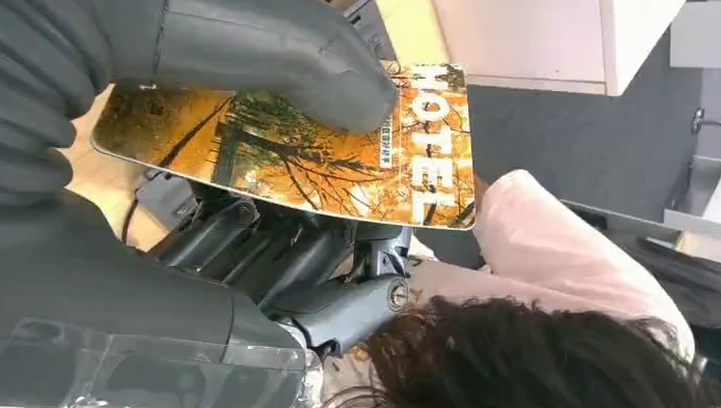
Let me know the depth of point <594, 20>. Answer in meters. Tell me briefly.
The depth of point <594, 20> is 0.493 m.

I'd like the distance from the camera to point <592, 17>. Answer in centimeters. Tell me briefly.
The distance from the camera to point <592, 17> is 49.3 cm.

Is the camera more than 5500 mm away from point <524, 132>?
No.

